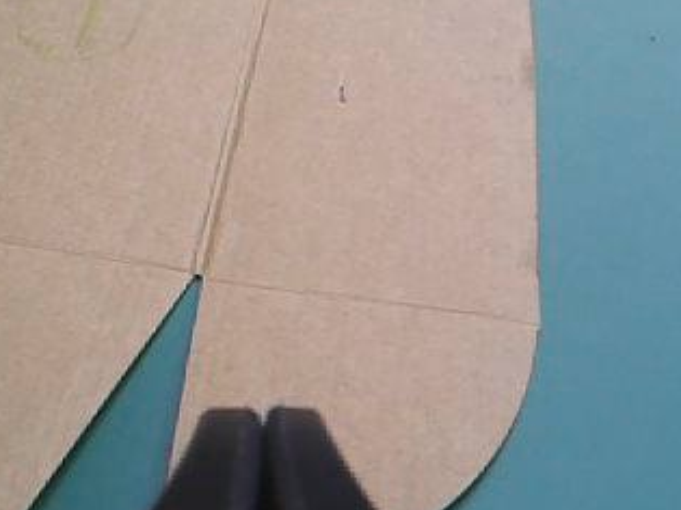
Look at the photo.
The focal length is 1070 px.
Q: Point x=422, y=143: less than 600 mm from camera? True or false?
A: true
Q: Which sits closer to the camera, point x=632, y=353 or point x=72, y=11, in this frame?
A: point x=632, y=353
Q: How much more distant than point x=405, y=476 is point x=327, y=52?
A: 104 mm
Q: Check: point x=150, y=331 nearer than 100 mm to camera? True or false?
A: false
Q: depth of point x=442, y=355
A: 304 mm
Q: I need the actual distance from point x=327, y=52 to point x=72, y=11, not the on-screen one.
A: 96 mm
